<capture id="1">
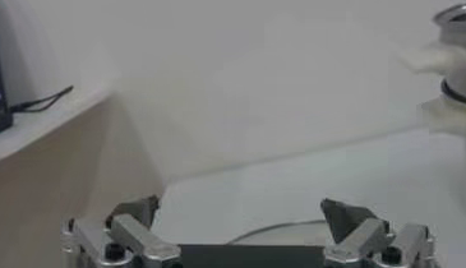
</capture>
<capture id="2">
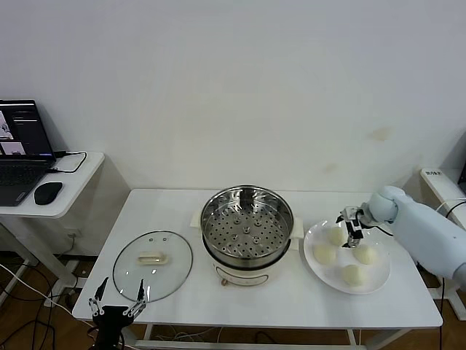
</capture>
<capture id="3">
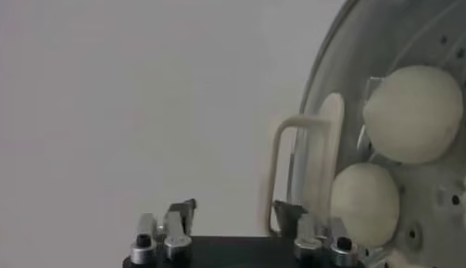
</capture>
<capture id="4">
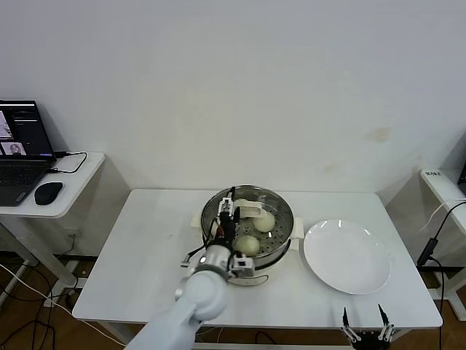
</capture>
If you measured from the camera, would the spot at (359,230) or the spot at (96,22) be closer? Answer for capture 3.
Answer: spot at (359,230)
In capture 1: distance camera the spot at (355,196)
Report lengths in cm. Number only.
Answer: 58.3
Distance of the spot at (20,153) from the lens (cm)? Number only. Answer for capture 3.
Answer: 53.2
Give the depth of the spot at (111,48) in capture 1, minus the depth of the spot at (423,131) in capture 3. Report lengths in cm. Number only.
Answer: 54.6
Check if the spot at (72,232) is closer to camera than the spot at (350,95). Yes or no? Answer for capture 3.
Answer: no
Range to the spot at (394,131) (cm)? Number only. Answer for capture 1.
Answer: 76.1
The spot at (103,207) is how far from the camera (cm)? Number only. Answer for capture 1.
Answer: 87.4
